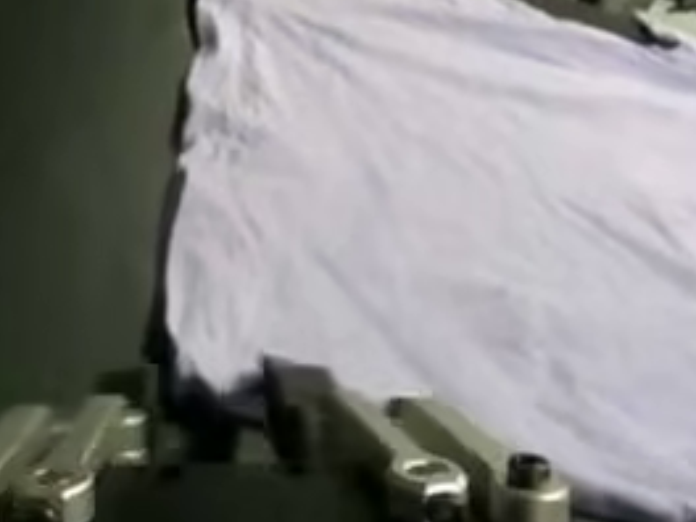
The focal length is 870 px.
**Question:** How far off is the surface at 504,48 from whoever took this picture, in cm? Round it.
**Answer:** 52 cm

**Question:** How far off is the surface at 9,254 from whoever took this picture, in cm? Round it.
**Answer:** 24 cm

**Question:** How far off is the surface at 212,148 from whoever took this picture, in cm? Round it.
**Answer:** 31 cm

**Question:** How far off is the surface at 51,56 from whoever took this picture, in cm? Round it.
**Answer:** 32 cm

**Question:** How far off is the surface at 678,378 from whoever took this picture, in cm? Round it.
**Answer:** 33 cm

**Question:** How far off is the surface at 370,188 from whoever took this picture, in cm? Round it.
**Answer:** 34 cm

